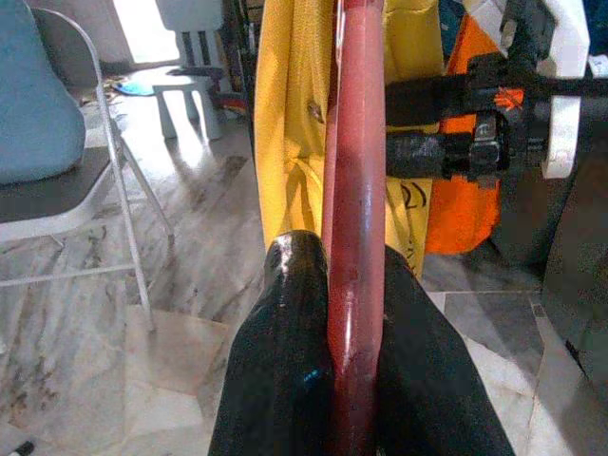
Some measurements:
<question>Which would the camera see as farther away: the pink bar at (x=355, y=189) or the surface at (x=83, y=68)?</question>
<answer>the surface at (x=83, y=68)</answer>
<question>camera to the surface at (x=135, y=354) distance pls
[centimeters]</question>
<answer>96.0 cm</answer>
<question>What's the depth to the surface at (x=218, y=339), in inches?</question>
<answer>38.2 in</answer>
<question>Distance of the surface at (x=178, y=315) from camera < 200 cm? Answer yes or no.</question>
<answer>yes</answer>
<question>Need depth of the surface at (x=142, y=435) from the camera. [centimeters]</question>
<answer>82.2 cm</answer>
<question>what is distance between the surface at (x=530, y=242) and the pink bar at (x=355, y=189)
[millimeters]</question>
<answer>1073 mm</answer>
